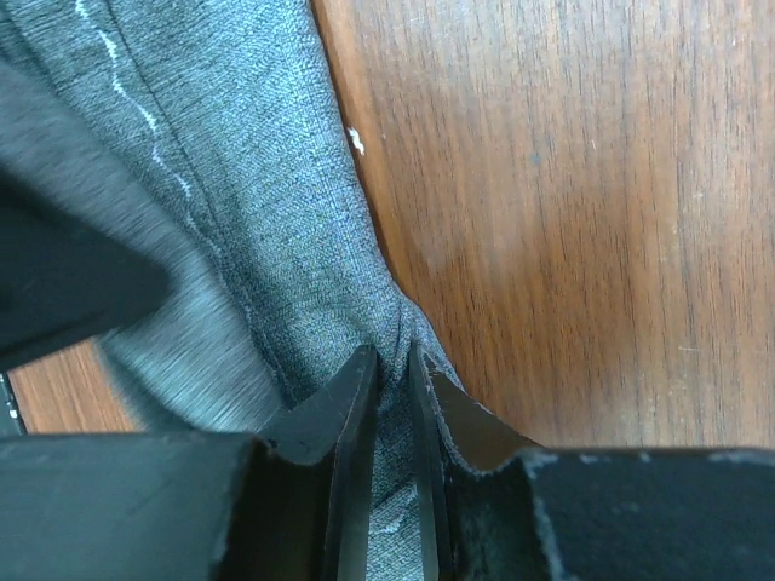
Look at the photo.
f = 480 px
Operator: Does the cloth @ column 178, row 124 lie on the left-hand or right-hand side of the gripper?
A. left
B. right
Robot: A. left
Operator: Does the TCP fall short of the cloth after 70 mm along its heading?
A. No
B. Yes
Robot: A. No
